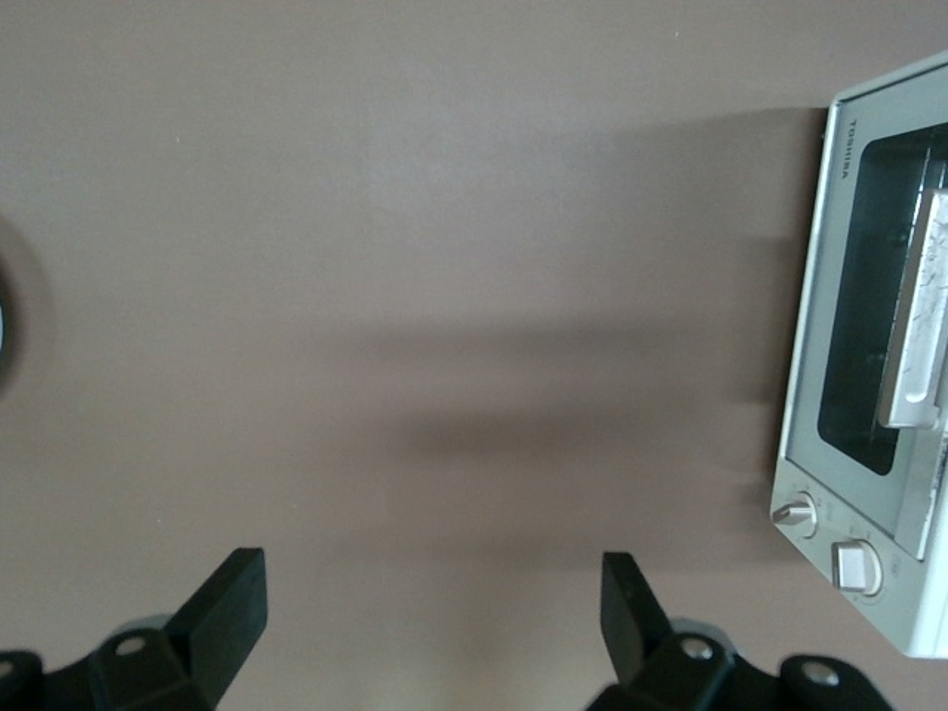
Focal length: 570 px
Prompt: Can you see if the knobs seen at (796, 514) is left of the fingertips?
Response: Nope.

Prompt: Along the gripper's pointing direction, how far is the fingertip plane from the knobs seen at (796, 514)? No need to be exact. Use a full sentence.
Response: The forward offset of the knobs seen at (796, 514) from the gripper's fingertips along the gripper's axis is 29 cm.

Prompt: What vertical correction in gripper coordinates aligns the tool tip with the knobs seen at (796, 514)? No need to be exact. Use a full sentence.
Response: The TCP, moving up or down in the gripper's frame to center on the knobs seen at (796, 514), needs to go 11 cm down.

